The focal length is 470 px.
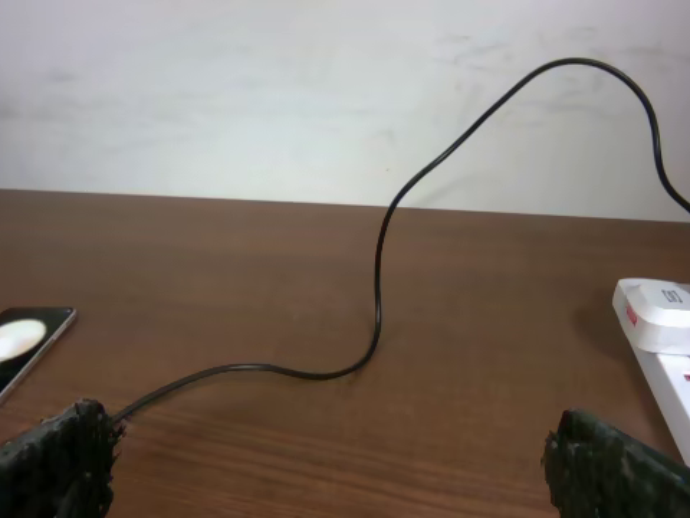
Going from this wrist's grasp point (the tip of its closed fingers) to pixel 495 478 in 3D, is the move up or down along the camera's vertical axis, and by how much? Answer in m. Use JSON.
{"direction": "down", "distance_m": 0.093}

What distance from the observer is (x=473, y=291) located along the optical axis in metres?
0.444

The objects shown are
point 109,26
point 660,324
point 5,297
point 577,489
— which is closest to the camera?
point 577,489

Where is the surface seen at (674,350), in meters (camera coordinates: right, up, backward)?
(0.221, -0.061, -0.314)

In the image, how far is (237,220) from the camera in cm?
60.2

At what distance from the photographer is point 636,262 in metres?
0.481

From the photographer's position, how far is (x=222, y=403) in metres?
0.330

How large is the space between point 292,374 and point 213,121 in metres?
0.404

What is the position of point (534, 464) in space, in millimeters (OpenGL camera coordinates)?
(113, -123, -281)

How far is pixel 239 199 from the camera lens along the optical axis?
2.190 feet

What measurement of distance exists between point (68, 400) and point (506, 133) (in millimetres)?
516

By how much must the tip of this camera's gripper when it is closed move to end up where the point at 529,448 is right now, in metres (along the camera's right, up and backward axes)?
(0.117, -0.083, -0.196)

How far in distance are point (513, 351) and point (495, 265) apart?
0.136m

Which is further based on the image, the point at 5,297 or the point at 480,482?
the point at 5,297

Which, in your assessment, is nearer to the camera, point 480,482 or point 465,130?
point 480,482

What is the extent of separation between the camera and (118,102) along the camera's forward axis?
0.631m

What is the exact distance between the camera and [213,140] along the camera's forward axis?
2.068 ft

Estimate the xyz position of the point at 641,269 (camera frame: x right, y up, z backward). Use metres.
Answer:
(0.296, -0.011, -0.469)

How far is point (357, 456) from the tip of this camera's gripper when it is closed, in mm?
213

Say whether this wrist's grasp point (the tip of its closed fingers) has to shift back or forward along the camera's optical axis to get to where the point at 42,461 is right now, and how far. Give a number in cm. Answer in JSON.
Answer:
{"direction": "back", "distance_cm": 2.2}

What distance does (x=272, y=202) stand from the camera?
25.90 inches

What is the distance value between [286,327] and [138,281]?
0.599 feet

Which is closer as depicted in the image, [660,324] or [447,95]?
[660,324]

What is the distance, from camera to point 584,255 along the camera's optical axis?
499 mm

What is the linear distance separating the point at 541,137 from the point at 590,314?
236mm

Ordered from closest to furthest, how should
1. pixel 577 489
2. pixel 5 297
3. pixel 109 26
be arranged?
pixel 577 489 → pixel 5 297 → pixel 109 26

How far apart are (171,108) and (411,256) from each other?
1.255 feet
